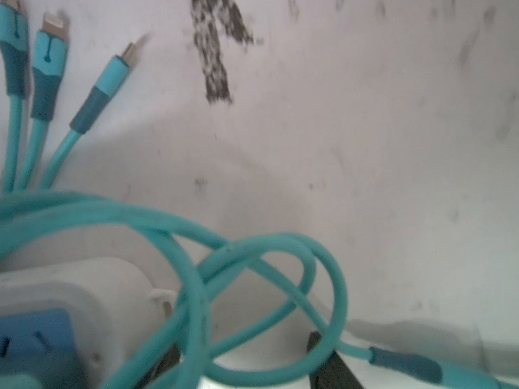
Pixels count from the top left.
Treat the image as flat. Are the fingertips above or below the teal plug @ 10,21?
below
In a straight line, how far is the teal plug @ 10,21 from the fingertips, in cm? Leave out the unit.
15.5
